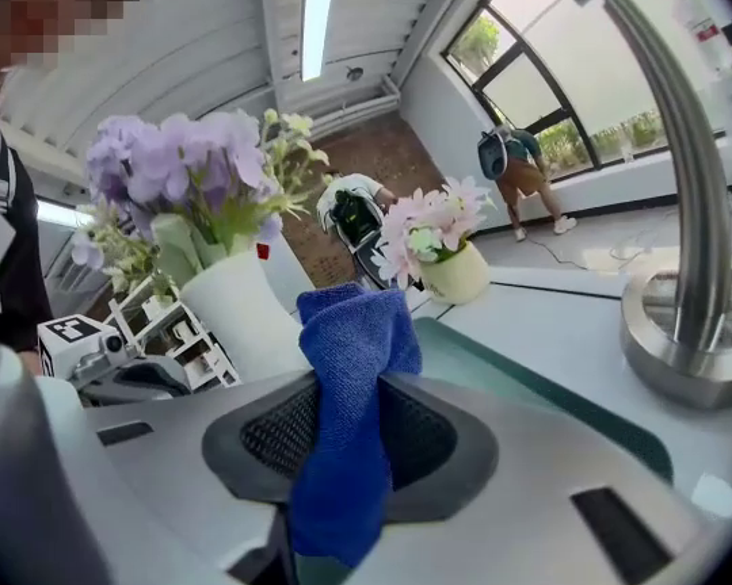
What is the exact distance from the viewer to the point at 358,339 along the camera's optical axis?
94 mm

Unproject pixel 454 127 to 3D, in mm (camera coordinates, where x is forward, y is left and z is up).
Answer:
(2170, -1236, 2200)

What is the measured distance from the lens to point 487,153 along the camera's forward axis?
1.473 meters

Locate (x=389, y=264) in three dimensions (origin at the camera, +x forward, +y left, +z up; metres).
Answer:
(0.321, -0.038, 0.044)

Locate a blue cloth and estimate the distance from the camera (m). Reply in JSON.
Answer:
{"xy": [351, 341], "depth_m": 0.093}

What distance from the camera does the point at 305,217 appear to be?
2.601m

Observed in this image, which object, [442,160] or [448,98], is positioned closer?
[448,98]

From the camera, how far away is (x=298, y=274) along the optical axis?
2.035m

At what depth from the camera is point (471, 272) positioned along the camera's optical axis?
307 millimetres

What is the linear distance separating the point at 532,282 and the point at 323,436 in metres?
0.313

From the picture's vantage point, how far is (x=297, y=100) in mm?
1927

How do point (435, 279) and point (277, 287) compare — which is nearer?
point (435, 279)

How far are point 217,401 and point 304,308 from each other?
59mm

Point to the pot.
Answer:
(247, 325)

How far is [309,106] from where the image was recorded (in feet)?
7.032

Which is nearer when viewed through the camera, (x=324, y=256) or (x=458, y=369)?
(x=458, y=369)

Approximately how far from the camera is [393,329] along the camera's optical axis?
105 millimetres

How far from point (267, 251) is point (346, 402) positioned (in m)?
2.104

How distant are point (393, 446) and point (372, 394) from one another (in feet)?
0.092
